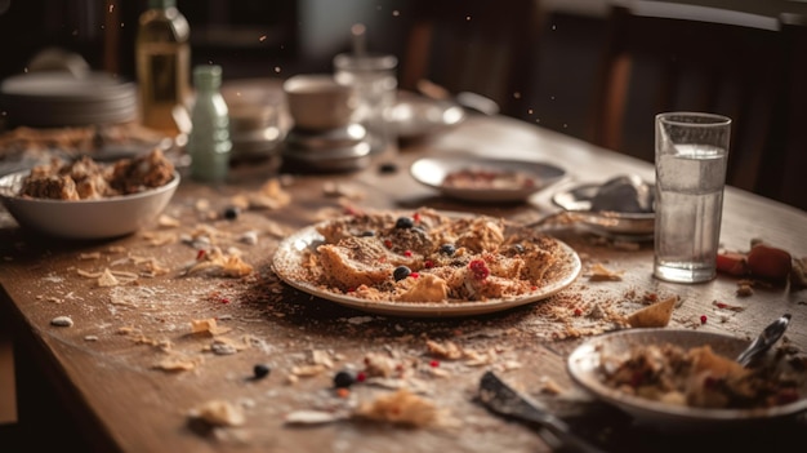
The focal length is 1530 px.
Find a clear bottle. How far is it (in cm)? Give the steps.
Pixel: (209, 127)
Endpoints: (208, 65), (210, 181)
Span in the image = √((210 − 208)² + (181 − 65)²) = 116 px
Actual span ≈ 13.2 cm
Depth = focal length × actual span ÷ span in the image = 1530 × 13.2 ÷ 116 = 174.1 cm
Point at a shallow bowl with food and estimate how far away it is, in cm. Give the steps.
Pixel: (485, 177)
Endpoints: (410, 173), (560, 180)
Span in the image = √((560 − 410)² + (180 − 173)²) = 150 px
Actual span ≈ 16.6 cm
Depth = focal length × actual span ÷ span in the image = 1530 × 16.6 ÷ 150 = 169.3 cm
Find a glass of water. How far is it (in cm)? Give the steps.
Pixel: (689, 194)
Endpoints: (683, 281), (694, 112)
Span in the image = √((694 − 683)² + (281 − 112)²) = 169 px
Actual span ≈ 14.8 cm
Depth = focal length × actual span ÷ span in the image = 1530 × 14.8 ÷ 169 = 134.0 cm
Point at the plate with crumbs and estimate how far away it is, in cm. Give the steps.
Pixel: (383, 291)
Endpoints: (272, 262), (574, 278)
Span in the image = √((574 − 272)² + (278 − 262)²) = 302 px
Actual span ≈ 26.1 cm
Depth = focal length × actual span ÷ span in the image = 1530 × 26.1 ÷ 302 = 132.2 cm
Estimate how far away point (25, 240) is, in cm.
147.7
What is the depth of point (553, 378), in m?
1.154
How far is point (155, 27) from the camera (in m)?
1.901
